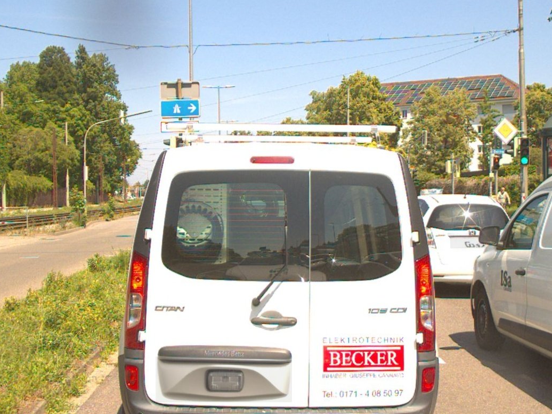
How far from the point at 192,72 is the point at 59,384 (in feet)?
75.2

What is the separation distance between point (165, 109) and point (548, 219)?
784 inches

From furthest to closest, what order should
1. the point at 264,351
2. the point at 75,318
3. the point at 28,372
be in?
the point at 75,318 > the point at 28,372 > the point at 264,351

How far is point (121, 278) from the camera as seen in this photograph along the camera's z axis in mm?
12800

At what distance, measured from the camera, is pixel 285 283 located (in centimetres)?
437

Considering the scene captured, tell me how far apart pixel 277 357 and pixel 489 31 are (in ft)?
123

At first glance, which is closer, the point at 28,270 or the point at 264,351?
the point at 264,351

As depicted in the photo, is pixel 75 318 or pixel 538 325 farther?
pixel 75 318

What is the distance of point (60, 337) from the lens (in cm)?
721

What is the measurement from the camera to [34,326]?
8.59m

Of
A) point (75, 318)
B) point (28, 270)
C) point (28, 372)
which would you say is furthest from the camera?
point (28, 270)

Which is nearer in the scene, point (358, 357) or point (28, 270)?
point (358, 357)

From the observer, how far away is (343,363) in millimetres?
4393

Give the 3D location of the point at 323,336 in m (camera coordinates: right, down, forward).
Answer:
(0.24, 0.63, 4.41)

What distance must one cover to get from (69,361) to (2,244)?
854 inches

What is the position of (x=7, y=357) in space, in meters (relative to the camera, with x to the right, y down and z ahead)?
(-2.16, 1.15, 6.92)

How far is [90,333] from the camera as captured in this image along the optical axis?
7.94 meters

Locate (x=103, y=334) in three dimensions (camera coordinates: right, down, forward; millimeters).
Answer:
(-1647, 1159, 8249)

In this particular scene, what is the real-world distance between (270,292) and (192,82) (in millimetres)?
24662

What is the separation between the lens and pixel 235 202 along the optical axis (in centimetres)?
517

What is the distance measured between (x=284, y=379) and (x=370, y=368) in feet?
1.45

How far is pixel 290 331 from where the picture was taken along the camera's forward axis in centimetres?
439

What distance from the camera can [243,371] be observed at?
427cm
